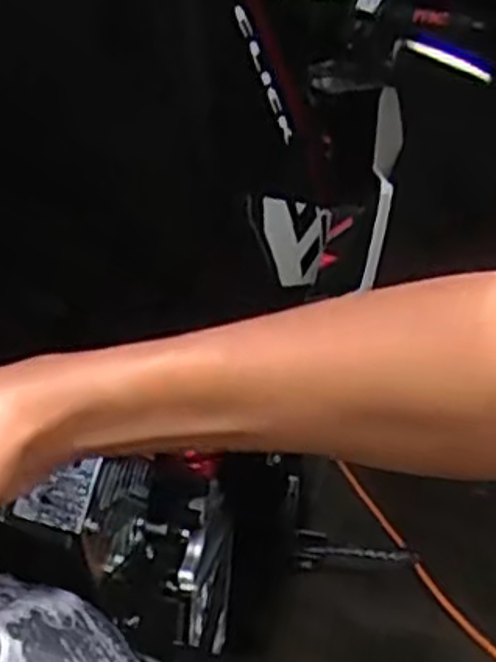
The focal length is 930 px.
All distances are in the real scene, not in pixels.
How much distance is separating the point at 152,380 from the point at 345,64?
102.7cm

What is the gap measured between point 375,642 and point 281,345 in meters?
1.261

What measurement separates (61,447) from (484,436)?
5.98 inches

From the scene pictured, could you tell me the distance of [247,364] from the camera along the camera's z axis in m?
0.338

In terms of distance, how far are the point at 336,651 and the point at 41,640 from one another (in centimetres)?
120.8

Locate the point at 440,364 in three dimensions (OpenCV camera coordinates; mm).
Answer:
(67, 12, 330)

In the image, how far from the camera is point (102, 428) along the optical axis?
33.1cm

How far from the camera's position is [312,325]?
1.120ft

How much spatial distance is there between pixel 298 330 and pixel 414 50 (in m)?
1.010

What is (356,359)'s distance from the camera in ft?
1.096

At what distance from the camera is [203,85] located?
1.910 ft

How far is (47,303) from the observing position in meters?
0.628

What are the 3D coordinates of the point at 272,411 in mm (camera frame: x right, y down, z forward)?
(9, 29, 336)

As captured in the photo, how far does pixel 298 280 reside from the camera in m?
0.745

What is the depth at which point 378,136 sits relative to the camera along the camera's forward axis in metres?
1.433

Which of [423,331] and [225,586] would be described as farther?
[225,586]

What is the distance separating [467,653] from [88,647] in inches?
51.28

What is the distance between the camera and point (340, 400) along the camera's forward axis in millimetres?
333

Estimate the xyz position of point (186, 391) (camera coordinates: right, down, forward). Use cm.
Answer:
(-2.2, 2.2, 33.4)

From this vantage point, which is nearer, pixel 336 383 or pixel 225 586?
pixel 336 383
